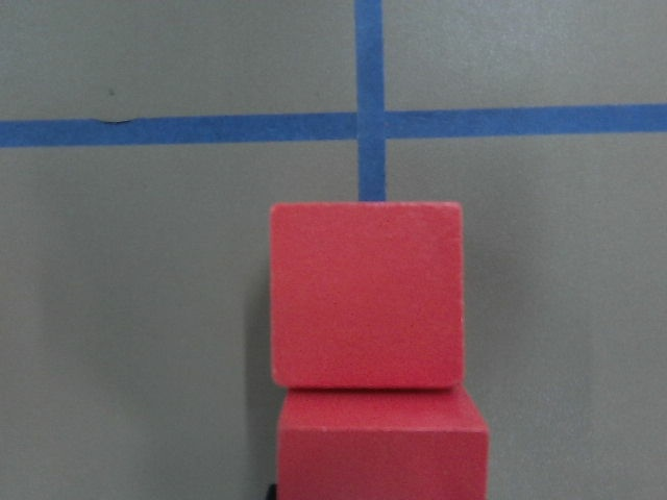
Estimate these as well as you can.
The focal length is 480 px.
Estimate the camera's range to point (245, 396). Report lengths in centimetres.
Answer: Approx. 18.1 cm.
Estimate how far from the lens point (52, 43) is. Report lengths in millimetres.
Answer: Approx. 184 mm.
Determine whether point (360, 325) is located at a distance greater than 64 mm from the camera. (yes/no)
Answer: Yes.
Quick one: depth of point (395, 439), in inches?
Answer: Approx. 4.6 in.
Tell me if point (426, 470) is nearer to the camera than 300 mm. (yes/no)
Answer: Yes.
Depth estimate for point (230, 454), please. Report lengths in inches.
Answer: Approx. 7.1 in.
